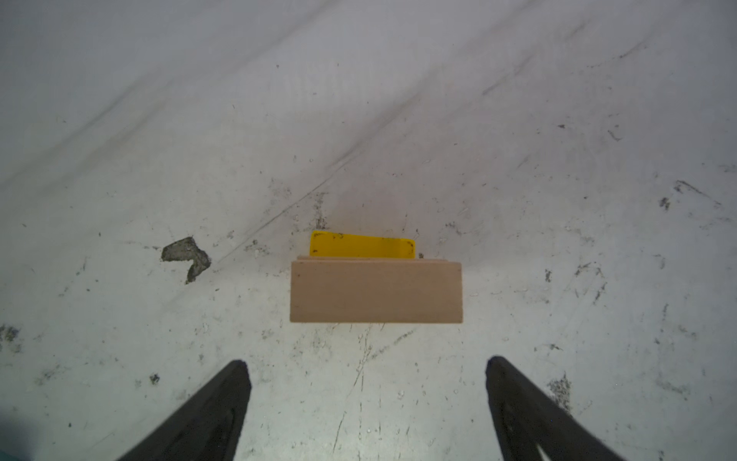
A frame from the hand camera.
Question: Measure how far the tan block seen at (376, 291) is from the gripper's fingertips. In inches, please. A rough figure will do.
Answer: 1 inch

